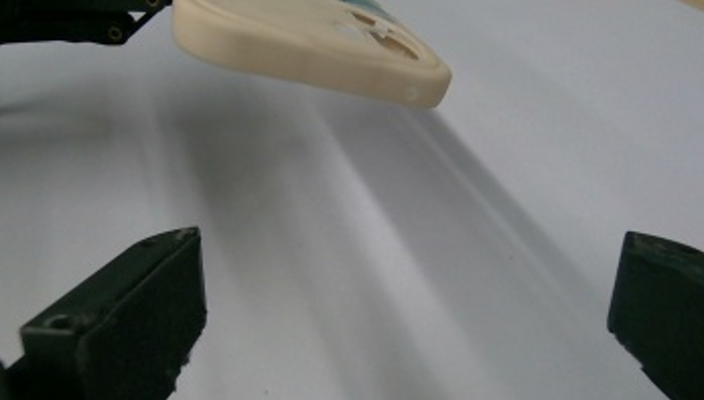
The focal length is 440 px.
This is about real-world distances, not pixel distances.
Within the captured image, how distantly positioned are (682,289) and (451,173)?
178 millimetres

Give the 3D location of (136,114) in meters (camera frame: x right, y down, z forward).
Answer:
(-0.160, -0.063, 0.332)

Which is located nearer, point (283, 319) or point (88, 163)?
point (283, 319)

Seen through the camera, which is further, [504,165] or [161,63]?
[161,63]

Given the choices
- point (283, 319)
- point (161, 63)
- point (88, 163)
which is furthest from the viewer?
point (161, 63)

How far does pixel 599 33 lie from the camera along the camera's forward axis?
0.30 metres

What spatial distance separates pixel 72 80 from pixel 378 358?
1.177 feet

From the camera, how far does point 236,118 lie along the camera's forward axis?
0.31 meters

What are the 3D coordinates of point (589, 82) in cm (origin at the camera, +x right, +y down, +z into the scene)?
(14.8, -7.3, 27.2)

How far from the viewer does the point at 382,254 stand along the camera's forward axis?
0.723 ft

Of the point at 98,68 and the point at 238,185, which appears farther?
the point at 98,68

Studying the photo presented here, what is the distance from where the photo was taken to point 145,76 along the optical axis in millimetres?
364

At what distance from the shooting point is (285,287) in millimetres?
218

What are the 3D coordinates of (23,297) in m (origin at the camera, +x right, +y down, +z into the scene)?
(-0.180, 0.054, 0.243)

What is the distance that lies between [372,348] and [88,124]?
27.9cm

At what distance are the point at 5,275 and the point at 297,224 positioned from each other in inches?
6.79

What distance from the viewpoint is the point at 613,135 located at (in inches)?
9.58

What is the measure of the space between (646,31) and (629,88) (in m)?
0.06

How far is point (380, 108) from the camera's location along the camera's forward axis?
28.9 cm

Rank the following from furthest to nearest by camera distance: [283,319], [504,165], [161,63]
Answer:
[161,63] → [504,165] → [283,319]

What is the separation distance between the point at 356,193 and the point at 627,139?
15.3 centimetres

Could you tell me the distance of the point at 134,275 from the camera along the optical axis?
0.226ft

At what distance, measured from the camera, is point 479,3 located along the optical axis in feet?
1.14
